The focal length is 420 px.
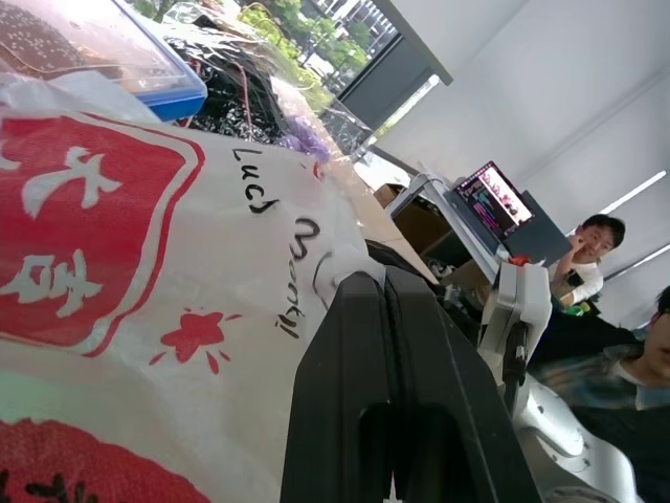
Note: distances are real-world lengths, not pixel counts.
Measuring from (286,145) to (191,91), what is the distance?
19.1 cm

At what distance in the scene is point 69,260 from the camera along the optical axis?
4.82 inches

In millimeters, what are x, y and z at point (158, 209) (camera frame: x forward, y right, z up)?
(123, -53, 13)

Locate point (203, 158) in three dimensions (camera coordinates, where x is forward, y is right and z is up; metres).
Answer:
(0.130, -0.042, 0.030)

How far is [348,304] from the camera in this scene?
78 millimetres

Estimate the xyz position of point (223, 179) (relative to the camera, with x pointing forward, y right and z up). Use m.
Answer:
(0.126, -0.034, 0.023)

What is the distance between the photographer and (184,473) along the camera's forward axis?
122 millimetres

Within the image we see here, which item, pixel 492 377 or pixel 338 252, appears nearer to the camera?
pixel 492 377

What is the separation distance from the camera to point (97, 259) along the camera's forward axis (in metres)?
0.12

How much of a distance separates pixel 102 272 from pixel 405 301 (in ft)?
0.31

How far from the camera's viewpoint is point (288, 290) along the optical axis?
0.376ft

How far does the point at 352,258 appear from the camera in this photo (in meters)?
0.11

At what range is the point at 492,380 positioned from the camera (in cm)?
6.4

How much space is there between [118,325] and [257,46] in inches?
18.90

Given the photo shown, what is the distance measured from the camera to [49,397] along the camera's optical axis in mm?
125

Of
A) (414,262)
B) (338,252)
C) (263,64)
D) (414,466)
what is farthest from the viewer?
(414,262)

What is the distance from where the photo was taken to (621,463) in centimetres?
24.1

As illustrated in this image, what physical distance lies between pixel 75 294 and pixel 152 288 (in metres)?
0.02

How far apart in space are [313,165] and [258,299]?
43mm

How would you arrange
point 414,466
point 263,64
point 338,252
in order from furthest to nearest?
1. point 263,64
2. point 338,252
3. point 414,466

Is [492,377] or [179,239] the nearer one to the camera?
[492,377]

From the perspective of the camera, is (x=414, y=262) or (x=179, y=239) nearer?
(x=179, y=239)

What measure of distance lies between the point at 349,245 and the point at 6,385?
0.11 m
